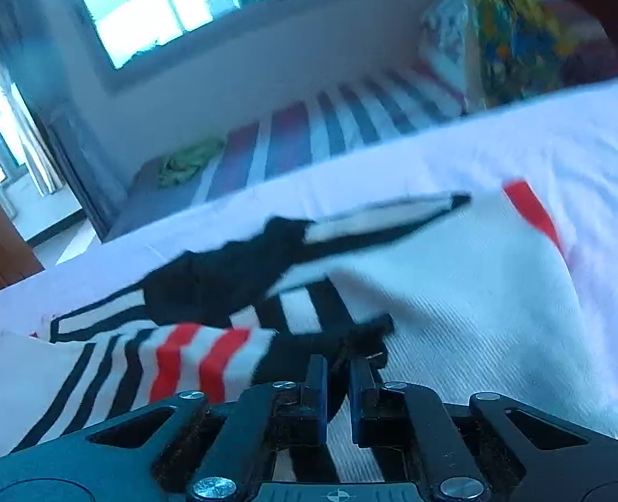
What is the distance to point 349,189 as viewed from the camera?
0.37 metres

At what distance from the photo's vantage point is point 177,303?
0.33m

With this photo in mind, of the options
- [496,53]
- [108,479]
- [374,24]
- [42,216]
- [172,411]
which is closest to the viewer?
[108,479]

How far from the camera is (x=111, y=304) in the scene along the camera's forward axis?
0.36 meters

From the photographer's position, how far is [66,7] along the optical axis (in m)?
1.42

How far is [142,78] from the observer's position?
164.8cm

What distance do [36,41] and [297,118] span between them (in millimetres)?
1247

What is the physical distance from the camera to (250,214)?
1.339 feet

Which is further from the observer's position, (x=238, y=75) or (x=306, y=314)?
(x=238, y=75)

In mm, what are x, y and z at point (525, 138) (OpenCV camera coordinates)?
(202, -108, 346)

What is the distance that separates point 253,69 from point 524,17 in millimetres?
1102

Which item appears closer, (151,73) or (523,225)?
(523,225)

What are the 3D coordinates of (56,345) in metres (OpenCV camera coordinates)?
(-0.235, 0.084, 0.328)

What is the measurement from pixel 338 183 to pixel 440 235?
15.5 cm

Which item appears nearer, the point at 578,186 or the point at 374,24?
the point at 578,186

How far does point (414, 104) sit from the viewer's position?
125.2 cm

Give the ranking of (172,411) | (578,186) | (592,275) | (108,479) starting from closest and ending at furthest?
(108,479), (172,411), (592,275), (578,186)

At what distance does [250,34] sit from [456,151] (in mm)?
1511

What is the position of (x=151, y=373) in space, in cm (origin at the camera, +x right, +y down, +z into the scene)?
(-10.3, 7.8, 24.9)

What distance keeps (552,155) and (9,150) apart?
4397 millimetres

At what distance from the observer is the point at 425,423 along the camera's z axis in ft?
0.24

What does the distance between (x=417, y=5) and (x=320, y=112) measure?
2.186ft

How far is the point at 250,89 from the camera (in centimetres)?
169.3
